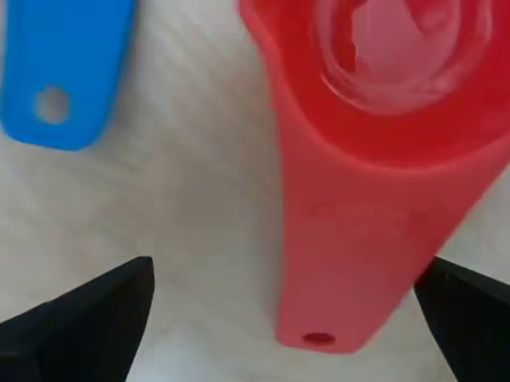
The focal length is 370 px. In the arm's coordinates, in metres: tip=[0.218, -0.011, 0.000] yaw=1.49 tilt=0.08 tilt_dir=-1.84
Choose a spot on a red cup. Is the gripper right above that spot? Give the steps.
Red cup: at (399, 136)
Spot straight below the gripper: (282, 270)
Offset right in the picture ≈ 0.027 m
Offset up in the picture ≈ 0.040 m
Picture right, in the arm's axes = (cos(yaw), sin(yaw)) = (cos(1.49), sin(1.49)) = (0.081, 0.997)
Picture up, in the arm's axes = (-sin(yaw), cos(yaw)) = (-0.997, 0.081)
Move = offset right × picture right + offset up × picture up = 0.027 × (0.081, 0.997) + 0.040 × (-0.997, 0.081) = (-0.038, 0.030) m
Target = tip + move = (0.218, -0.011) + (-0.038, 0.030) = (0.180, 0.019) m
Distance to move = √((-0.038)² + 0.030²) = 0.048 m
Lined up (within 0.02 m)? 0.048 ≥ 0.02, so no
